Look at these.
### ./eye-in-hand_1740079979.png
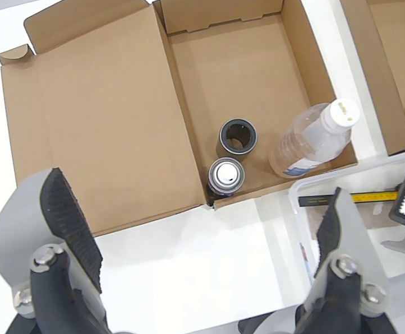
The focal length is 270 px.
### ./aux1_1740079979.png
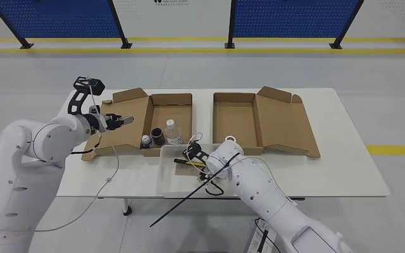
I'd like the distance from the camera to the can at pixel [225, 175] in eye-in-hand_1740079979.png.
Estimated at 0.319 m.

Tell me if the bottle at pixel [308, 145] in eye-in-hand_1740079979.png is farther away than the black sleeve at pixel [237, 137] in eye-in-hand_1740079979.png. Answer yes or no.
no

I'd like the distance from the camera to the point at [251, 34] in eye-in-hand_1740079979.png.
Roughly 0.465 m.

